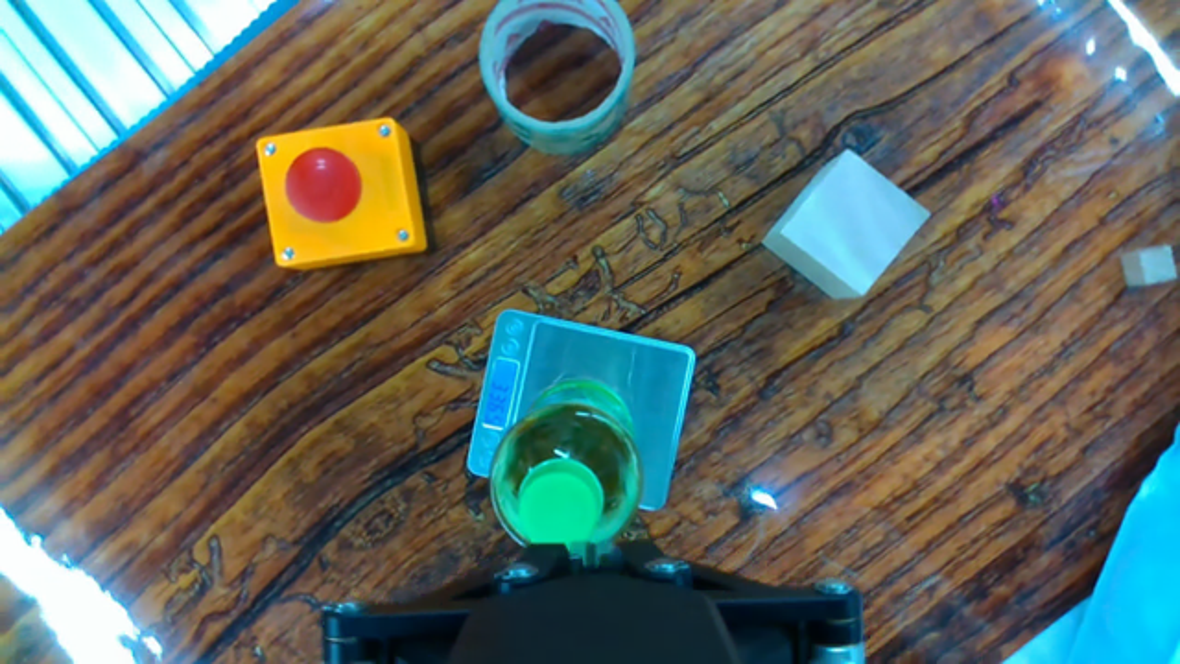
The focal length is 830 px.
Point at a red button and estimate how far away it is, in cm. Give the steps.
Pixel: (321, 176)
Endpoints: (286, 185), (360, 185)
Apparent size = 360 - 286 = 74 px
Physical size: about 3.8 cm
Distance = focal length * physical size / apparent size = 830 * 3.8 / 74 = 42.6 cm
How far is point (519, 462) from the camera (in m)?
0.347
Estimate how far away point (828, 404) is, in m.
0.526
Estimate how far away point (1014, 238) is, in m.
0.522
